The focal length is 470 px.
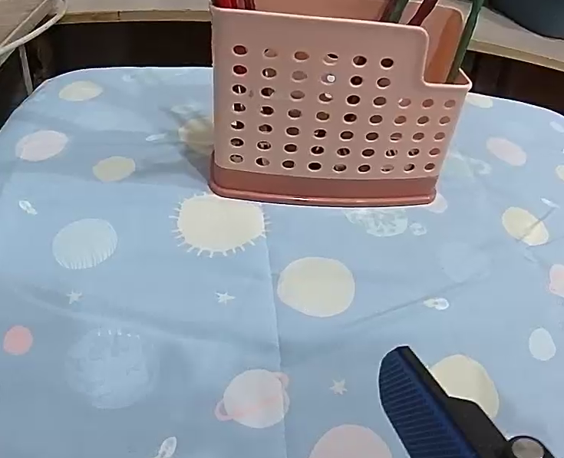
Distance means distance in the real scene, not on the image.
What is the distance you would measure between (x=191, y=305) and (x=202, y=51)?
1.477 ft

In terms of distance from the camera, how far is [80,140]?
38.1cm

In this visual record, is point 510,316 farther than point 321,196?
No

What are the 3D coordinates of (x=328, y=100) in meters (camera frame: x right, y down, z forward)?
(0.032, -0.083, 0.302)

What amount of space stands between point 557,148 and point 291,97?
0.361 m

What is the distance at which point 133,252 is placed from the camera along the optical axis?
0.303m

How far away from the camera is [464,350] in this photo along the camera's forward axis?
10.98 inches

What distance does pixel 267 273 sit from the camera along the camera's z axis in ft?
1.000

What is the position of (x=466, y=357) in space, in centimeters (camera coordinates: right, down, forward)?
(11.9, 8.0, 27.5)

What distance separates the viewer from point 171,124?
16.23 inches

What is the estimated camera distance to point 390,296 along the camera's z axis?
30.3 centimetres

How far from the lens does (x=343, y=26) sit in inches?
10.37

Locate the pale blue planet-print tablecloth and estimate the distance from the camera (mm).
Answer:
(107, 301), 272 mm

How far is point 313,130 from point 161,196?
0.402 feet

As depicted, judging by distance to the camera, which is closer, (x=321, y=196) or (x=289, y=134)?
(x=289, y=134)

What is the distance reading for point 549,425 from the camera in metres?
0.244

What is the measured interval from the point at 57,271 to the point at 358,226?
0.213 metres

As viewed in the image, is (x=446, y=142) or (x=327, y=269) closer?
(x=327, y=269)
